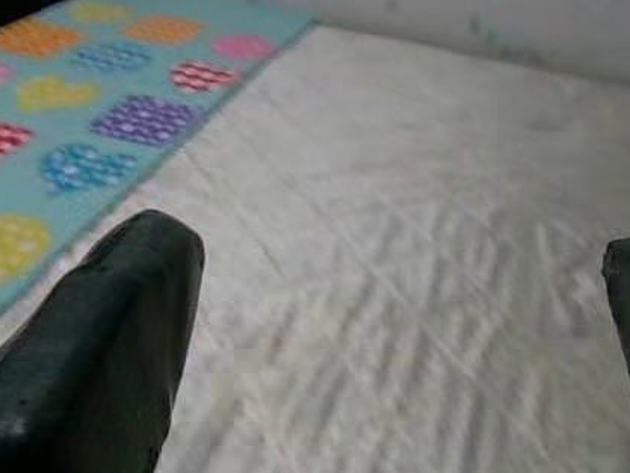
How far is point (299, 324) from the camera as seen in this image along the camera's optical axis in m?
0.625

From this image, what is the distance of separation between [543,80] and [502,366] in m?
0.803

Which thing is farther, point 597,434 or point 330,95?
point 330,95

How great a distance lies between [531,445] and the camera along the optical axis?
0.526 m

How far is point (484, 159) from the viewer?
926mm

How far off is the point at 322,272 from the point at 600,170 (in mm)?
518

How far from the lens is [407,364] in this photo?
0.589m

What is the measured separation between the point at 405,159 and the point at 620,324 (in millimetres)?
823

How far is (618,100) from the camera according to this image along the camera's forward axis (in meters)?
1.160

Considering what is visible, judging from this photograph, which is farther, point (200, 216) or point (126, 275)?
point (200, 216)

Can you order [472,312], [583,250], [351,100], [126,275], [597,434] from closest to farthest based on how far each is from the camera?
1. [126,275]
2. [597,434]
3. [472,312]
4. [583,250]
5. [351,100]

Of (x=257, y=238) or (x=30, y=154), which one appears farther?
(x=30, y=154)

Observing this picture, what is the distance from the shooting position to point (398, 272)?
0.698 m

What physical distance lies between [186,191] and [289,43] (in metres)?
0.560

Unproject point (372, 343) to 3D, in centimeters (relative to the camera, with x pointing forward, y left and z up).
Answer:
(60.8, -5.7, -10.6)

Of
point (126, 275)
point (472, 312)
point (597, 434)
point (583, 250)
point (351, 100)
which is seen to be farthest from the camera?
point (351, 100)

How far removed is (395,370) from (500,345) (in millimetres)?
119

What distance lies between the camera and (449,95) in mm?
1112

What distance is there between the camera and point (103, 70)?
1.059m

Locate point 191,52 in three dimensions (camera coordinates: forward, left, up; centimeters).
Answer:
(115.5, 23.0, 34.3)

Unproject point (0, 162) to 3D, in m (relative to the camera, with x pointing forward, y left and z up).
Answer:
(0.827, 0.408, 0.097)

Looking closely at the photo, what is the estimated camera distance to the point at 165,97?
3.303ft

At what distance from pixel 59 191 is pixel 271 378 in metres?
0.398
